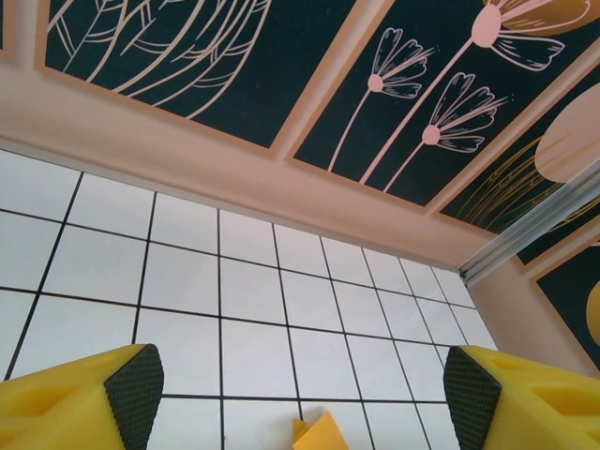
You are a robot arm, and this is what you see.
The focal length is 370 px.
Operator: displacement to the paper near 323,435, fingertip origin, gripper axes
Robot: Right 2.7 centimeters; down 33.3 centimeters; forward 20.6 centimeters
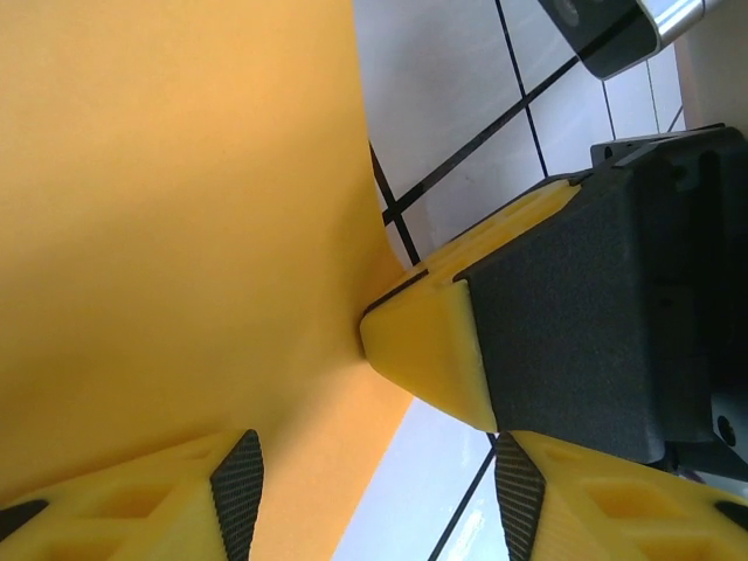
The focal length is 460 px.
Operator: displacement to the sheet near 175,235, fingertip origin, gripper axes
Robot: Left 4.0 centimeters; up 4.1 centimeters; forward 1.6 centimeters
